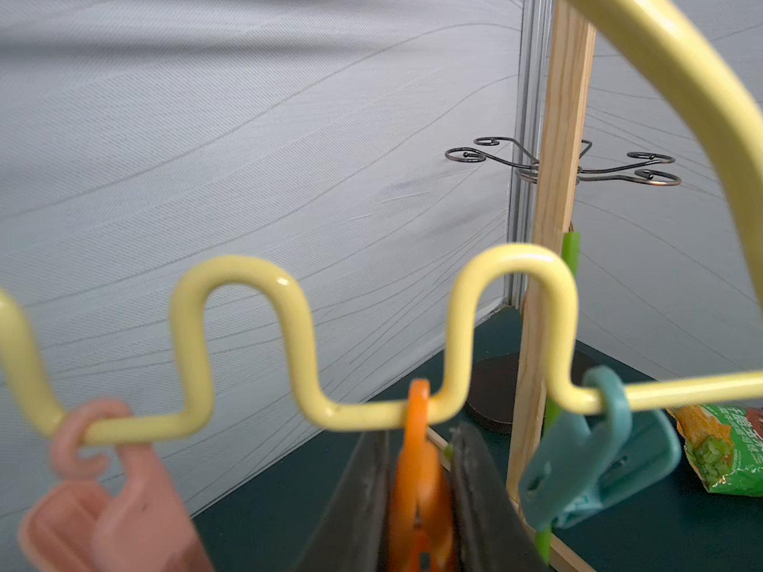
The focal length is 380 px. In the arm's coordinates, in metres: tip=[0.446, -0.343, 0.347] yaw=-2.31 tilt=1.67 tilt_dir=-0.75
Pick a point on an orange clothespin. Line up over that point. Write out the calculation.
Orange clothespin: at (419, 508)
Spot straight below the gripper: (424, 447)
Gap right in the picture ≈ 0.000 m
Gap up in the picture ≈ -0.022 m
Picture right, in the arm's axes = (cos(yaw), sin(yaw)) = (cos(-2.31), sin(-2.31)) = (-0.674, -0.739)
Picture up, in the arm's axes = (-sin(yaw), cos(yaw)) = (0.739, -0.674)
Move = gap right × picture right + gap up × picture up = 0.000 × (-0.674, -0.739) + (-0.022) × (0.739, -0.674) = (-0.016, 0.015) m
New position = tip + move = (0.446, -0.343) + (-0.016, 0.015) = (0.430, -0.328) m
Length of the move = √((-0.016)² + 0.015²) = 0.022 m
Already lined up (within 0.02 m)? 0.022 ≥ 0.02, so no
